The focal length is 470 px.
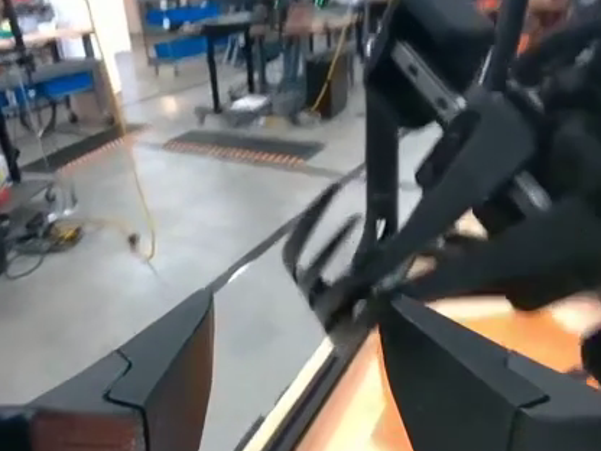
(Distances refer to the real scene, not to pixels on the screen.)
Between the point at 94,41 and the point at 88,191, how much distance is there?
2.25 metres

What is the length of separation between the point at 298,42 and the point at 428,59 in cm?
497.9

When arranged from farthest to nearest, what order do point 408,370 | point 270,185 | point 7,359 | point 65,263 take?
point 270,185 > point 65,263 > point 7,359 > point 408,370

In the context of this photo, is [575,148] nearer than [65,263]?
Yes

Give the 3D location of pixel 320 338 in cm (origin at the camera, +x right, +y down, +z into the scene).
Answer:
(7.0, 43.9, 182.4)

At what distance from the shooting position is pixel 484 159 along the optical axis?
0.17 metres

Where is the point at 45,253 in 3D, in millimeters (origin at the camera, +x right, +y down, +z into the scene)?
(-1447, 160, 2519)

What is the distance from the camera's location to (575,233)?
159 millimetres

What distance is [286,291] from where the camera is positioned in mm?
2111

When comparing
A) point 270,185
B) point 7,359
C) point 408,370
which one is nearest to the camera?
point 408,370

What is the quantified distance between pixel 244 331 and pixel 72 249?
1.29 m

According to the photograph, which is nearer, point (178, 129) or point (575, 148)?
point (575, 148)

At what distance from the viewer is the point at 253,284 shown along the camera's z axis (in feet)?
7.16

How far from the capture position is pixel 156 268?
2335 millimetres

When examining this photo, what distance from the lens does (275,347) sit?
5.863ft

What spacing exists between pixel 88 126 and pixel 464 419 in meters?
5.23

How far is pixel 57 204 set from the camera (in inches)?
119.30

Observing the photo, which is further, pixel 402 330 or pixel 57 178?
pixel 57 178

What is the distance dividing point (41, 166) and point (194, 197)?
4.692ft

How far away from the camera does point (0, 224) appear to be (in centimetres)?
266.4

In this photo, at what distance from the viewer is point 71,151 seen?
4033mm

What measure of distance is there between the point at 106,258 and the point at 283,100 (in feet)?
9.08

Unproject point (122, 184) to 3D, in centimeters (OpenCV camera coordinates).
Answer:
(-133.5, -30.7, 338.4)
